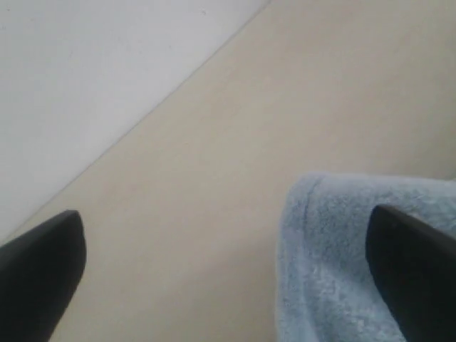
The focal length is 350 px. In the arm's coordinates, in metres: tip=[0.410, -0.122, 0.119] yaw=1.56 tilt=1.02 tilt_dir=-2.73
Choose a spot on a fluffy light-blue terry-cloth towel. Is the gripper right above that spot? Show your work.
Fluffy light-blue terry-cloth towel: pixel (330, 302)
Spot straight below the gripper: (317, 285)
Error right in the image ≈ 0.005 m
Error up in the image ≈ -0.008 m
Image right, in the arm's axes = (cos(yaw), sin(yaw)) = (cos(1.56), sin(1.56)) = (0.011, 1.000)
Image up, in the arm's axes = (-sin(yaw), cos(yaw)) = (-1.000, 0.011)
Move = error right × image right + error up × image up = 0.005 × (0.011, 1.000) + (-0.008) × (-1.000, 0.011) = (0.008, 0.005) m
New position = tip + move = (0.410, -0.122) + (0.008, 0.005) = (0.418, -0.117) m
Length of the move = √(0.008² + 0.005²) = 0.009 m
Lined up (within 0.02 m)? 0.009 < 0.02, so yes
